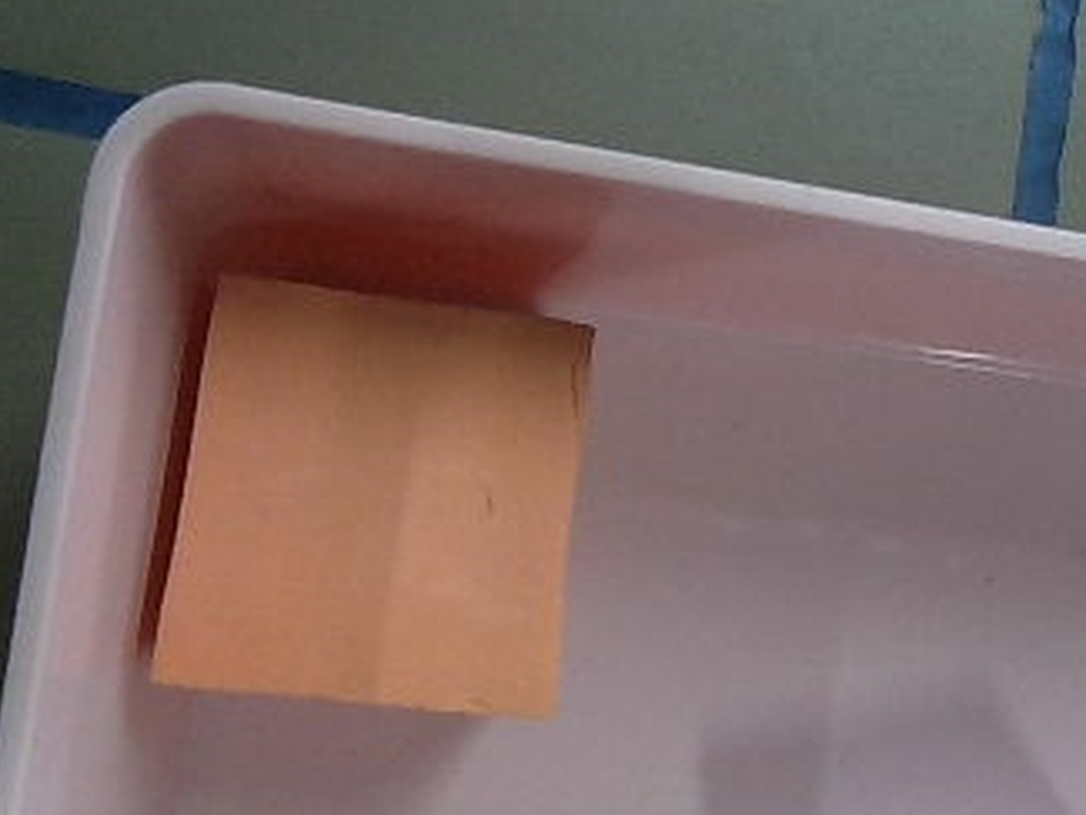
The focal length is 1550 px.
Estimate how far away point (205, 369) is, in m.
0.240
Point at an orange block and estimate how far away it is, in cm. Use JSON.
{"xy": [365, 546], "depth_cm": 24.2}
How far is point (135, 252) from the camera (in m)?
0.215
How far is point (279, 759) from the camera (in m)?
0.292
